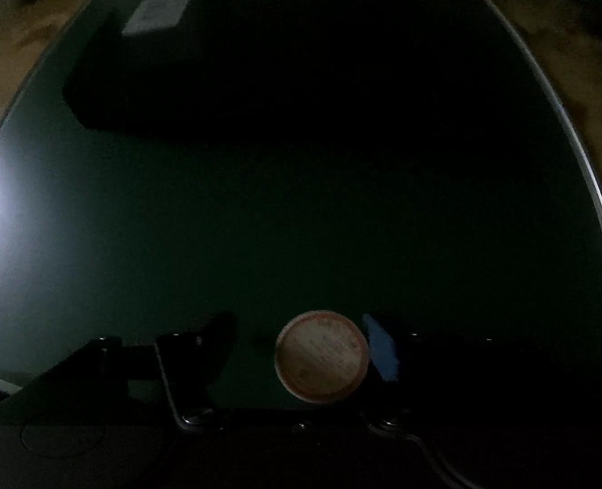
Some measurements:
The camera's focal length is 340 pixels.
Depth of pixel x=540, y=256 from the viewer, in cm? Roughly is fine.
Answer: 18cm.
If you measured from the camera, would pixel x=95, y=28 or the dark green mat at x=291, y=195 be closer?
Answer: The dark green mat at x=291, y=195 is closer.
Nearer to camera: the white label at x=158, y=12, or pixel x=103, y=319?
Answer: The closer one is pixel x=103, y=319.
